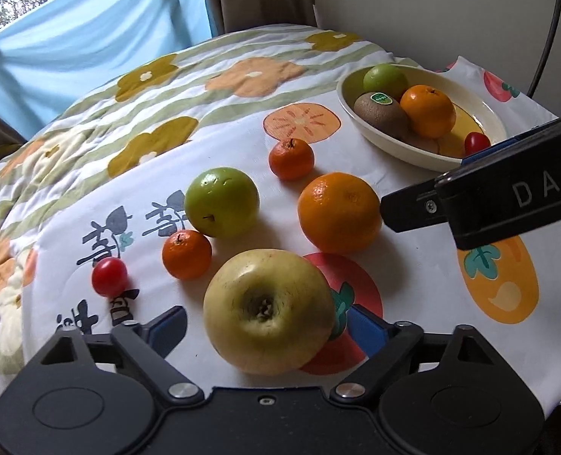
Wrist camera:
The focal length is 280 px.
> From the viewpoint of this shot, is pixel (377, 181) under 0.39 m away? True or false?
True
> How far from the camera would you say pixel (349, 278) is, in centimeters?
~18.9 cm
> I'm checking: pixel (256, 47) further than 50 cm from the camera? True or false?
True
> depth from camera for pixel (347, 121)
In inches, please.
~11.4 in
